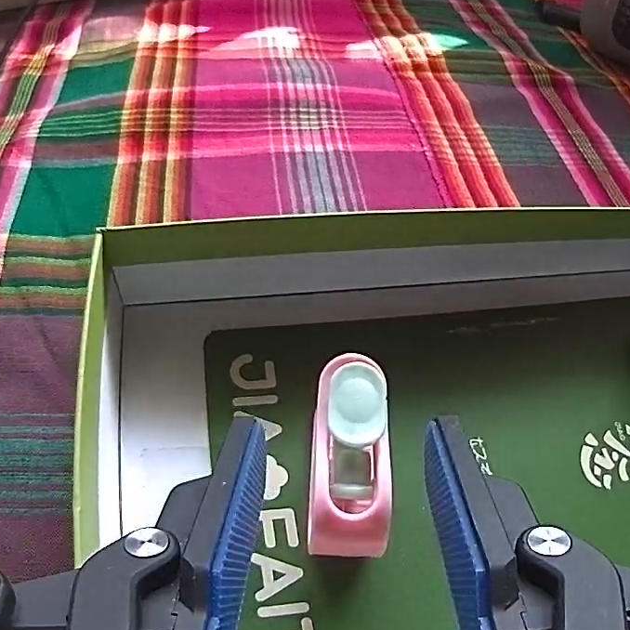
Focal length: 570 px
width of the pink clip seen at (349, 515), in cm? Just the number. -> 2
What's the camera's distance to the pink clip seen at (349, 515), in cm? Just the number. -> 12
